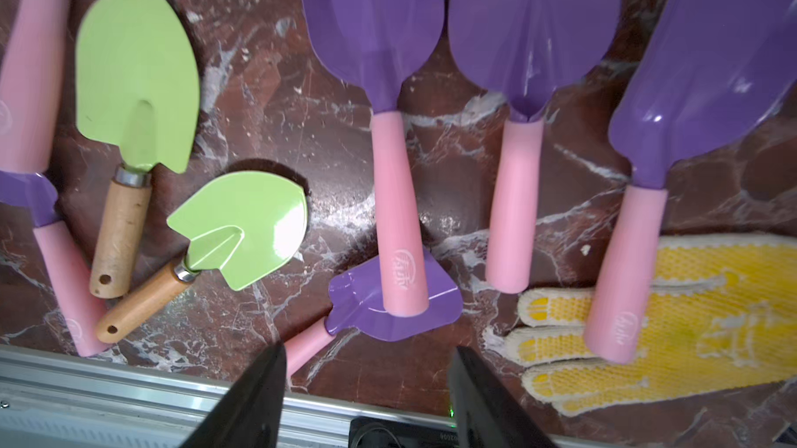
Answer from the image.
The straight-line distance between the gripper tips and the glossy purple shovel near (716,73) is 8 in.
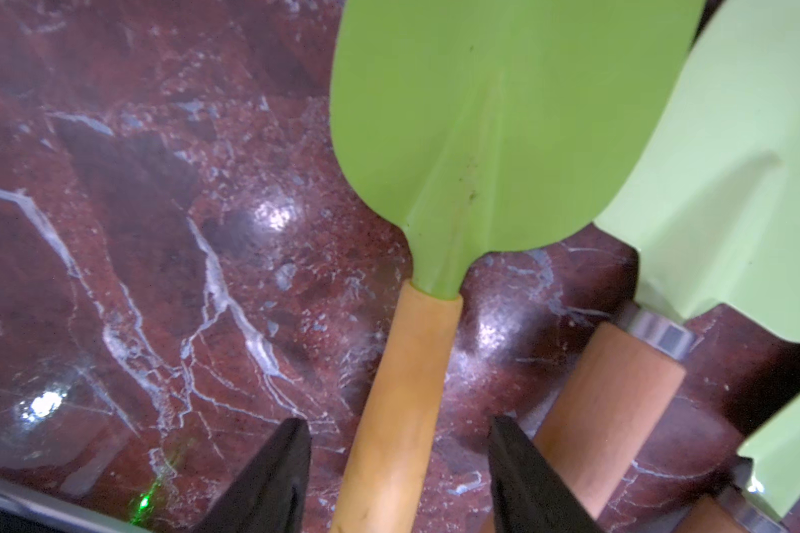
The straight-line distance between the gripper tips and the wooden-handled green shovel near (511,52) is 4 in.
